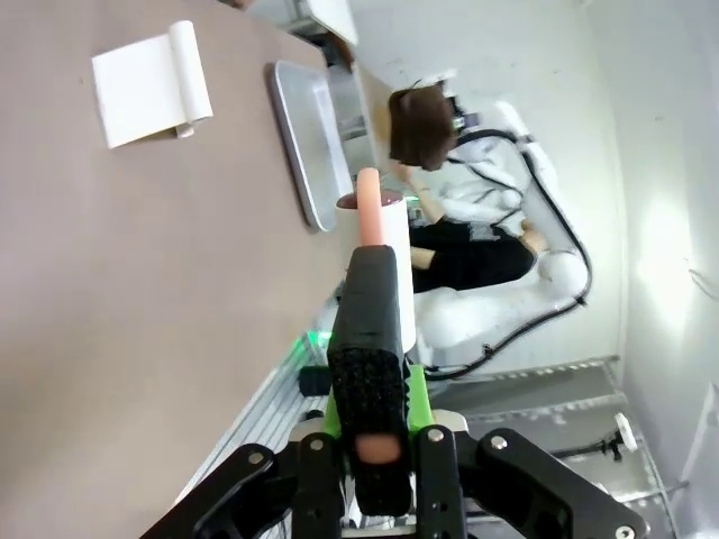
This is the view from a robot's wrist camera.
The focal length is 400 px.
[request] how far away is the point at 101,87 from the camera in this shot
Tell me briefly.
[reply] Seen from the camera, the point at 101,87 lies at a depth of 30.7 cm.
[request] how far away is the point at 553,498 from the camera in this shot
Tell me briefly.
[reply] Seen from the camera, the point at 553,498 lies at a depth of 8.3 cm.
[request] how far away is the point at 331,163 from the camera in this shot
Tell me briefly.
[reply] Seen from the camera, the point at 331,163 lies at a depth of 98.7 cm.
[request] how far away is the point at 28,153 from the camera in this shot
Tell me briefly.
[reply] Seen from the camera, the point at 28,153 lies at a depth of 23.6 cm.
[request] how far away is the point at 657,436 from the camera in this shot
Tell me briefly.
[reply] Seen from the camera, the point at 657,436 lies at a depth of 262.3 cm.
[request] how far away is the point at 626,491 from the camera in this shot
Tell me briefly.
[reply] Seen from the camera, the point at 626,491 lies at a depth of 239.4 cm.
